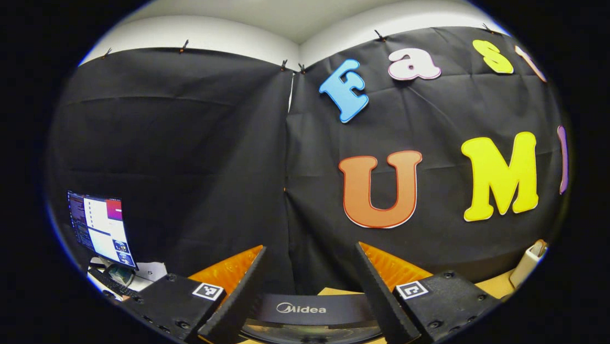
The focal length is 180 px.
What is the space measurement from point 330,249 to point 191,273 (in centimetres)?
63.4

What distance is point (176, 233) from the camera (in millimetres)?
534

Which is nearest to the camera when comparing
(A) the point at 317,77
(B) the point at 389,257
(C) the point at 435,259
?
(B) the point at 389,257

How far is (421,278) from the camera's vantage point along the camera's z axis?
6.8cm

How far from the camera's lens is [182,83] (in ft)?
1.72

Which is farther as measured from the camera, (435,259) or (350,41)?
(350,41)

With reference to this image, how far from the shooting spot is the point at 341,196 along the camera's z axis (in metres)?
0.64

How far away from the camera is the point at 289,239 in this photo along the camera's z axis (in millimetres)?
745

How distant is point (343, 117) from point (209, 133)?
0.57m

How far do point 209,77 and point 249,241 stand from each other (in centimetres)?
85.8

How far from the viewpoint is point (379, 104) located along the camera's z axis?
58.7cm

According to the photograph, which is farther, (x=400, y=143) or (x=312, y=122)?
(x=312, y=122)

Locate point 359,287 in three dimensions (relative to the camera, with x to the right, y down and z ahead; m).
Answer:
(0.207, 0.524, 0.530)

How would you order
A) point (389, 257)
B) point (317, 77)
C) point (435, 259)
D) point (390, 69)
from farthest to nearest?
point (317, 77), point (390, 69), point (435, 259), point (389, 257)

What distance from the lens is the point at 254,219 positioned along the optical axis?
0.71m

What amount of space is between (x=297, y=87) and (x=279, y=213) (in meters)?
0.79

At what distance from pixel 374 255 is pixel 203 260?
0.76 m

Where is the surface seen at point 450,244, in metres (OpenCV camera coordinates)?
(0.445, 0.256, 0.354)

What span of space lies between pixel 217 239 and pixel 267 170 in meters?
0.42

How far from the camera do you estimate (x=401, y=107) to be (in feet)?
1.72

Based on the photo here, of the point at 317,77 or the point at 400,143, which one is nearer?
the point at 400,143

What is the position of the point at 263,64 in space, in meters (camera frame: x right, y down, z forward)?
(-0.243, -0.683, 0.794)

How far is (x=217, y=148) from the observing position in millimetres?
666
